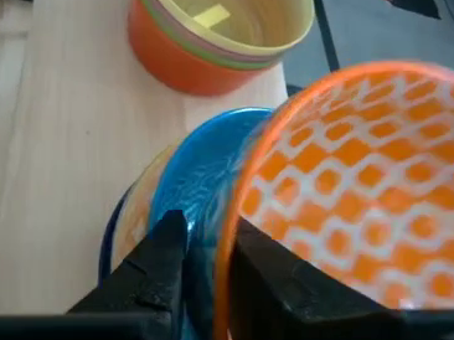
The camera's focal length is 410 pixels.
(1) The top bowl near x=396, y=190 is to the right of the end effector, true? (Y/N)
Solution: Y
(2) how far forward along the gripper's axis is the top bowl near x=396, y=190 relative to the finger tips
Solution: about 38 millimeters
